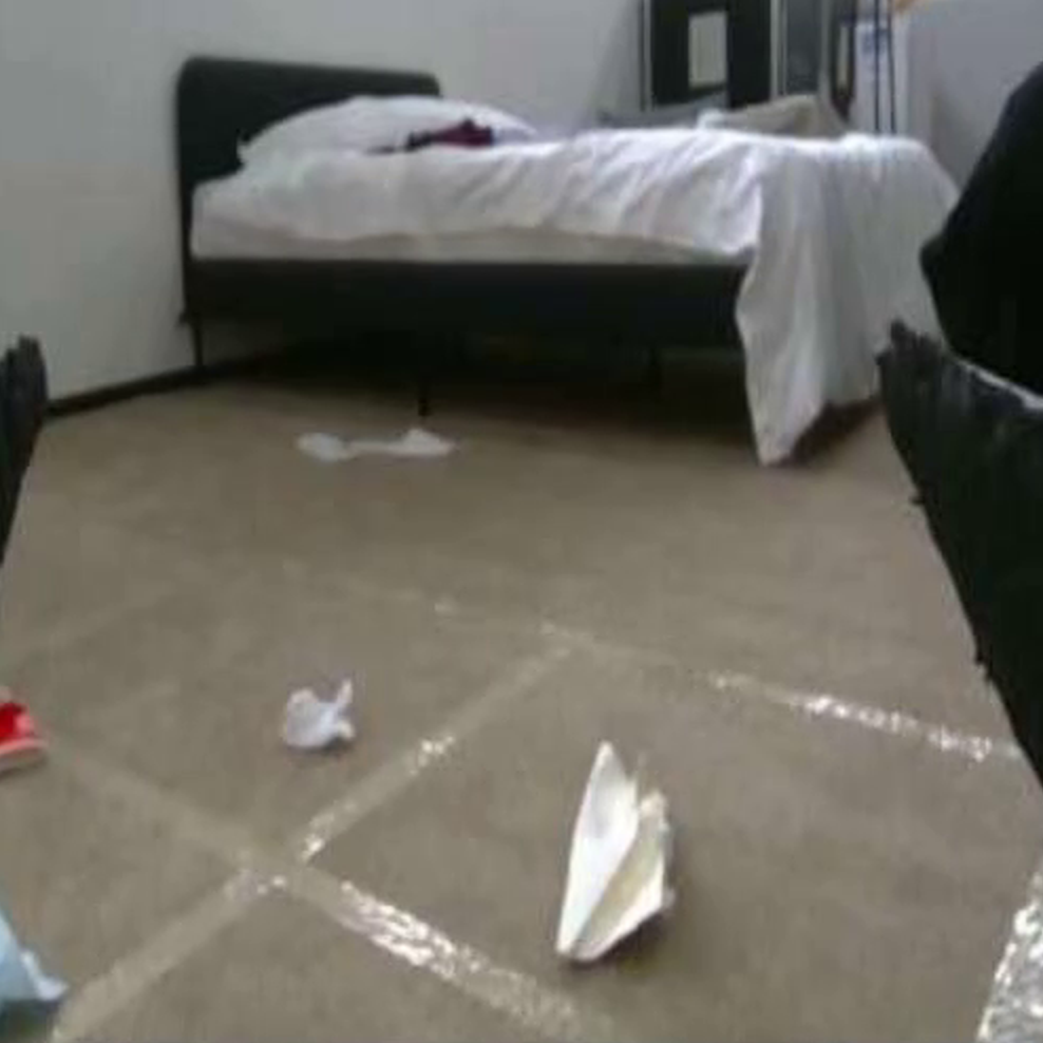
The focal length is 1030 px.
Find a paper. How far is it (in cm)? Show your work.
Pixel: (615, 881)
Endpoints: (568, 849), (670, 867)
Apparent span = sqrt((670 - 568)^2 + (867 - 849)^2) = 104 px
Real span: about 9.3 cm
Depth = focal length * real span / apparent span = 1030 * 9.3 / 104 = 92.1 cm
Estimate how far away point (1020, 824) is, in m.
1.009
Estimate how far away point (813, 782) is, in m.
1.097
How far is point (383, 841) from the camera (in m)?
1.046
